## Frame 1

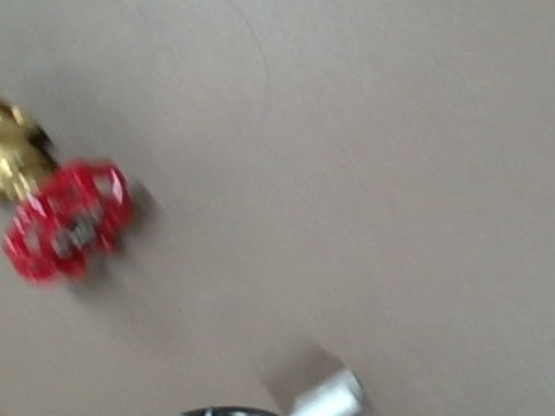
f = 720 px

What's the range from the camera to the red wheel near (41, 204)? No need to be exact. about 24 centimeters
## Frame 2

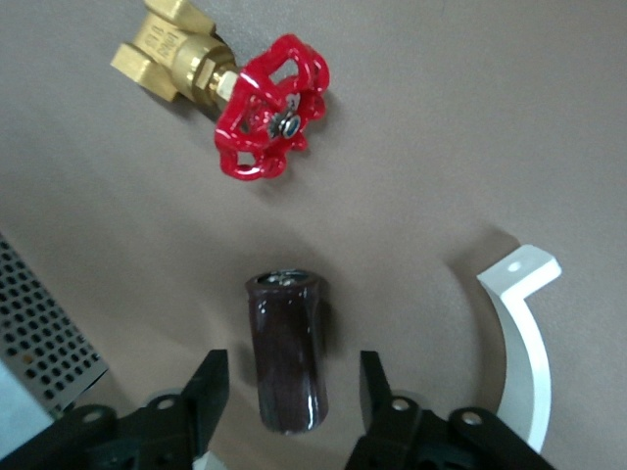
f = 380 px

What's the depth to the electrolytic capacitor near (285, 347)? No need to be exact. about 15 centimeters
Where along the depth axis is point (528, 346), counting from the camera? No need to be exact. about 15 centimeters
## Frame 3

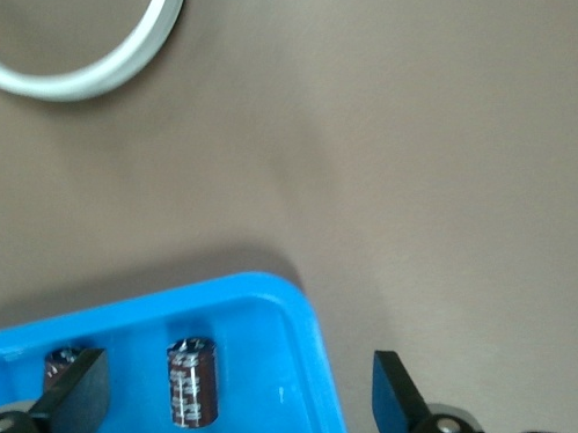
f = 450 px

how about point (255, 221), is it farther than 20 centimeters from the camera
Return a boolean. true
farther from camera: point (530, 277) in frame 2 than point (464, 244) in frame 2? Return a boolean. false
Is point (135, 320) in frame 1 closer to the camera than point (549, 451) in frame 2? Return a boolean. false
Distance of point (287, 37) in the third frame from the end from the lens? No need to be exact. about 27 centimeters
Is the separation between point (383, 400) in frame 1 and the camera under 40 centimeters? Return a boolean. true
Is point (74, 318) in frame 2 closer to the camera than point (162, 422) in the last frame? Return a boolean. true
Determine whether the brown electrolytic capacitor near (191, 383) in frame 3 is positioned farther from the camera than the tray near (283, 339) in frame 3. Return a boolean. false
